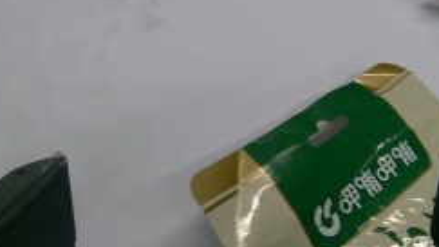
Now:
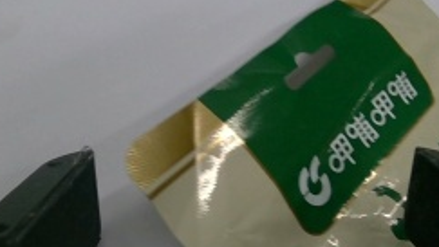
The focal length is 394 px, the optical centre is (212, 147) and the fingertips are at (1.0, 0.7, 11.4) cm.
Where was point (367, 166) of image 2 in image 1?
[371, 211]
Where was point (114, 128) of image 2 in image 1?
[175, 168]
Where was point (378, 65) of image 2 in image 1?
[384, 134]
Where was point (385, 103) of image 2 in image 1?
[389, 164]
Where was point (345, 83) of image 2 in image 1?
[357, 146]
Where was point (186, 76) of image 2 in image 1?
[234, 131]
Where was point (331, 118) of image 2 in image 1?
[343, 171]
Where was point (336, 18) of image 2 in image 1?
[352, 96]
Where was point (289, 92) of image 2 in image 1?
[311, 149]
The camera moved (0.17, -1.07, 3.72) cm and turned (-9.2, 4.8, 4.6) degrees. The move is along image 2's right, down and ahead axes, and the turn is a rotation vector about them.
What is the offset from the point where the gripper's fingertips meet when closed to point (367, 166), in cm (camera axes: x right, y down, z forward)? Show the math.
In image 1: (371, 211)
Lens distortion: small
Without the rotation = (371, 211) rotated by (9.2, -4.8, -4.6) degrees = (334, 135)
Shift in x = 334 − 367 = -33 px
Pixels from centre = 334 − 212 = 122 px
Depth = (focal length × move right − pixels from centre × move ahead) / shift = (394 × 0.17 − 122 × 3.72) / (-33) = (66.98 − 453.84) / (-33) = -386.86 / (-33) = 11.7 cm
Right of the camera = (x − centre x) × depth / focal length = (367 − 212) × 11.7 / 394 = 4.6 cm
Down from the camera = (y − centre y) × depth / focal length = (166 − 147) × 11.7 / 394 = 0.6 cm
Offset = (right, down, depth) − fingertips = (4.6, 0.6, 11.7) − (1.0, 0.7, 11.4) = (3.6, -0.1, 0.3) cm
Between the fingers? maybe
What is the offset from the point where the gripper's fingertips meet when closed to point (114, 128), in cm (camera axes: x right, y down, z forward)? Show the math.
In image 1: (175, 168)
Lens distortion: small
Without the rotation = (175, 168) rotated by (9.2, -4.8, -4.6) degrees = (140, 109)
Shift in x = 140 − 114 = 26 px
Pixels from centre = 140 − 212 = -72 px
Depth = (focal length × move right − pixels from centre × move ahead) / shift = (394 × 0.17 − (-72) × 3.72) / 26 = (66.98 − (-267.84)) / 26 = 334.82 / 26 = 12.9 cm
Right of the camera = (x − centre x) × depth / focal length = (114 − 212) × 12.9 / 394 = -3.2 cm
Down from the camera = (y − centre y) × depth / focal length = (128 − 147) × 12.9 / 394 = -0.6 cm
Offset = (right, down, depth) − fingertips = (-3.2, -0.6, 12.9) − (1.0, 0.7, 11.4) = (-4.2, -1.3, 1.5) cm
Between the fingers? no
